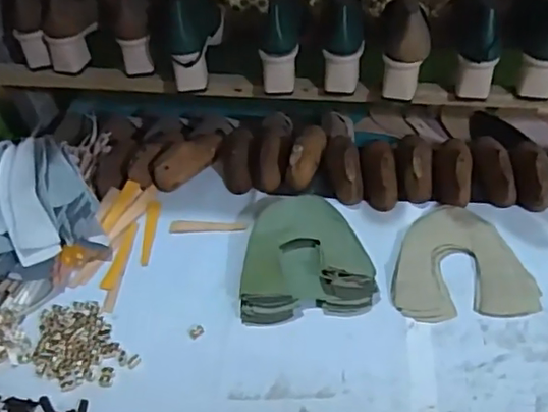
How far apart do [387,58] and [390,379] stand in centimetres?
43.4

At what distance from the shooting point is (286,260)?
766 millimetres

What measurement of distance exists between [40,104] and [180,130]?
0.964ft

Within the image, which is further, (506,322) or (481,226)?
(481,226)

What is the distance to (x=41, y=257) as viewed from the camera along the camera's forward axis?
2.493 ft

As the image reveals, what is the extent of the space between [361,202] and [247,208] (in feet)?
0.56

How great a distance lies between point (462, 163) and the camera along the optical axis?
81.8 centimetres

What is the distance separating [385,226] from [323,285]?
143 mm

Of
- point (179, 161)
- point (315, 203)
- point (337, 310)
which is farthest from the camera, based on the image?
point (179, 161)

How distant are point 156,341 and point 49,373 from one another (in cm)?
13.3

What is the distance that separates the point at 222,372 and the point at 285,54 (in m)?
0.45

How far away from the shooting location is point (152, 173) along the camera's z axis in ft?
2.93

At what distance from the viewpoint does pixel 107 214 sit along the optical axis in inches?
33.69

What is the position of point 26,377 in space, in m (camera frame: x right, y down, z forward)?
(-0.302, 0.210, 0.709)

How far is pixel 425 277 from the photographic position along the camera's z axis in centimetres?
74.7

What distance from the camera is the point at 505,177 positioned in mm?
812

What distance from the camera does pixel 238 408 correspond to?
660 millimetres

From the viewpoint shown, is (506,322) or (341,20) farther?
(341,20)

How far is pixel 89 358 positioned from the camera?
2.353ft

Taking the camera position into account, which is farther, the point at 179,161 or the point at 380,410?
the point at 179,161

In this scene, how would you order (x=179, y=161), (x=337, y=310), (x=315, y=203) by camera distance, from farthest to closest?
1. (x=179, y=161)
2. (x=315, y=203)
3. (x=337, y=310)

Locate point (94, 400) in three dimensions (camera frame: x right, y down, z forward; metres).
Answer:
(-0.211, 0.228, 0.683)

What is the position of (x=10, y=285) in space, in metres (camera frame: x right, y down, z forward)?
(-0.354, 0.106, 0.779)
